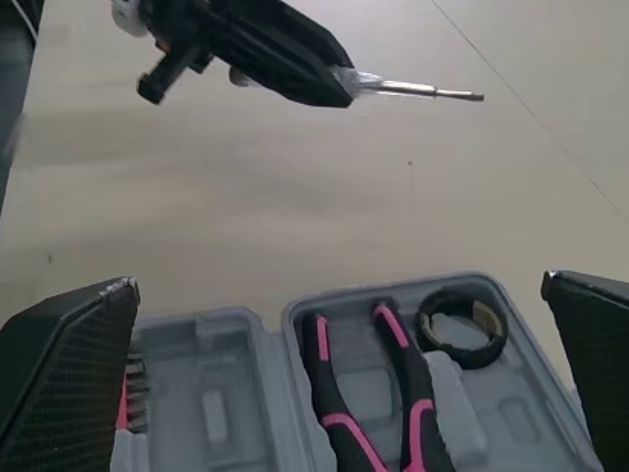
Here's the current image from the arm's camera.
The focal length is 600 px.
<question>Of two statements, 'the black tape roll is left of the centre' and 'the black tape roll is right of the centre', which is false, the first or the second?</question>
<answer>the first</answer>
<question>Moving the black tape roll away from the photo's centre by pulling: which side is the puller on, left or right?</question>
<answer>right</answer>
